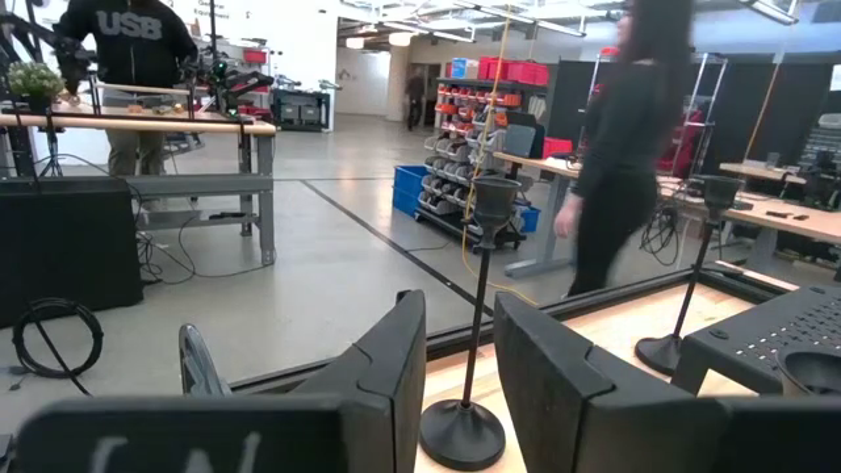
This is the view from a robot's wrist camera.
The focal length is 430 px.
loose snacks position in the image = Not in this picture.
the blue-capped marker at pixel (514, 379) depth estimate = Blue-capped marker not visible.
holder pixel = (463, 427)
